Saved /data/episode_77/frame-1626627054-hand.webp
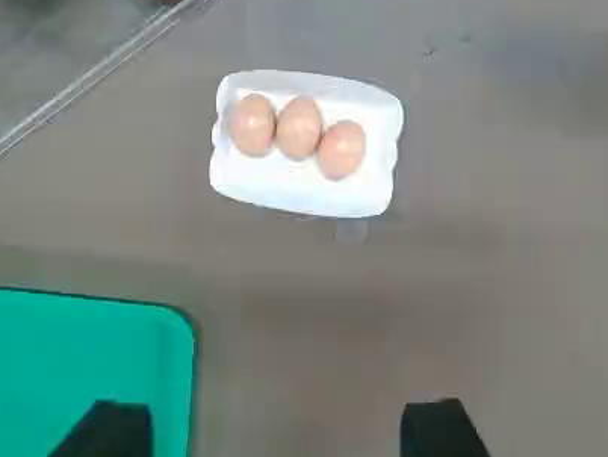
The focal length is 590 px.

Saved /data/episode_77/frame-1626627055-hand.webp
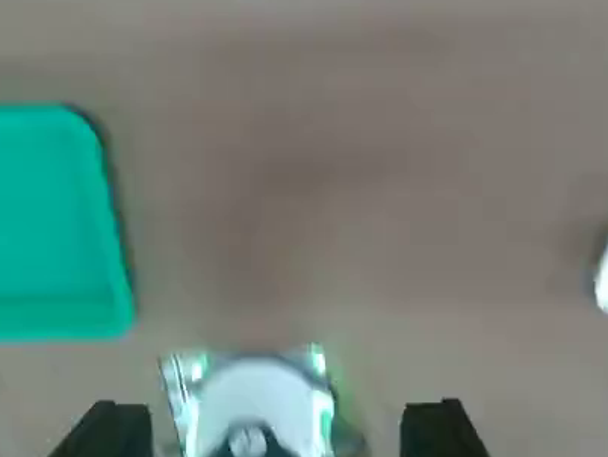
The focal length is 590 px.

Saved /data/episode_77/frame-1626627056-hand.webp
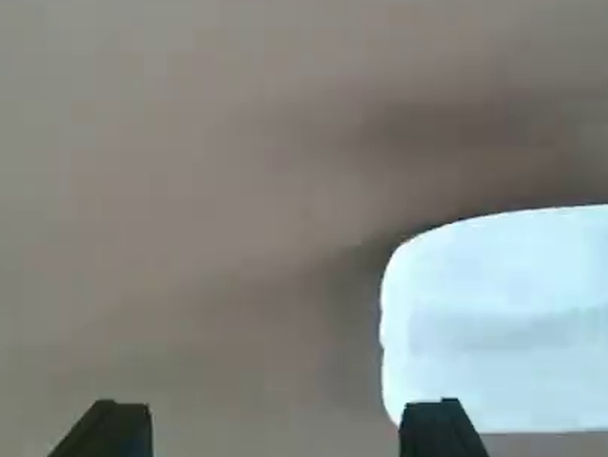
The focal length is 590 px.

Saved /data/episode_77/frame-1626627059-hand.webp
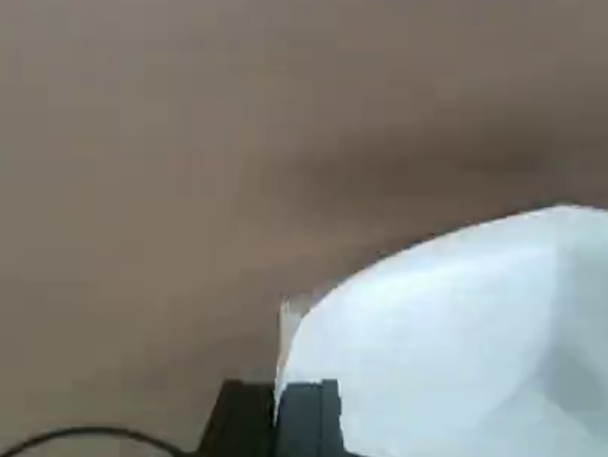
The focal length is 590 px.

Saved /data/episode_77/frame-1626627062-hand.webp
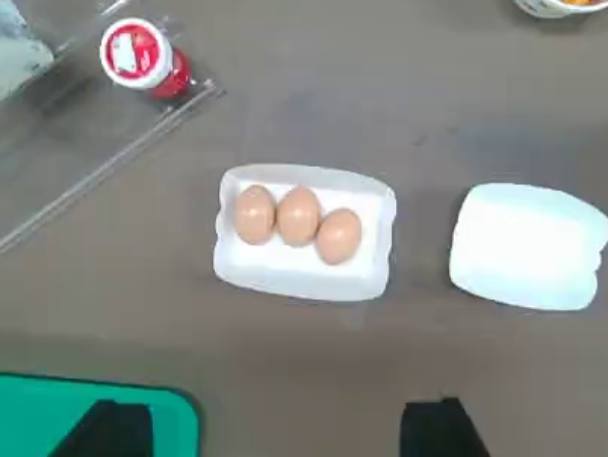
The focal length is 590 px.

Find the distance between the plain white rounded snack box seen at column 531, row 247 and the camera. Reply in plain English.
Depth: 57.7 centimeters.
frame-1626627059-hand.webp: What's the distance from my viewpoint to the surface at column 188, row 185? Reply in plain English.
It's about 22.6 centimeters away.
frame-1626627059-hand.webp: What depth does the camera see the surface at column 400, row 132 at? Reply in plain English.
21.2 centimeters or so.
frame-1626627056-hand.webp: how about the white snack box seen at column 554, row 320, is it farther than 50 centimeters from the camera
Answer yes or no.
no
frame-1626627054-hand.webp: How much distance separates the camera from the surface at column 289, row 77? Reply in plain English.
The depth is 54.5 centimeters.
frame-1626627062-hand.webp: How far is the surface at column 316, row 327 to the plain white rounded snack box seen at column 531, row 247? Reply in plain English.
My estimate is 23.2 centimeters.
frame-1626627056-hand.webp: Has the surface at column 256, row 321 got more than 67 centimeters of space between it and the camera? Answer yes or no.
no
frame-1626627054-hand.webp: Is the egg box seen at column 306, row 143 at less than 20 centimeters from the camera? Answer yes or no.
no
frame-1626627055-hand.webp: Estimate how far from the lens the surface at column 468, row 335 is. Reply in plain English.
It's about 68.9 centimeters away.
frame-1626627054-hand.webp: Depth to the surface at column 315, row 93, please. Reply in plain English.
I'd say 54.6 centimeters.
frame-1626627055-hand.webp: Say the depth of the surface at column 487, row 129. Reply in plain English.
Roughly 55.9 centimeters.
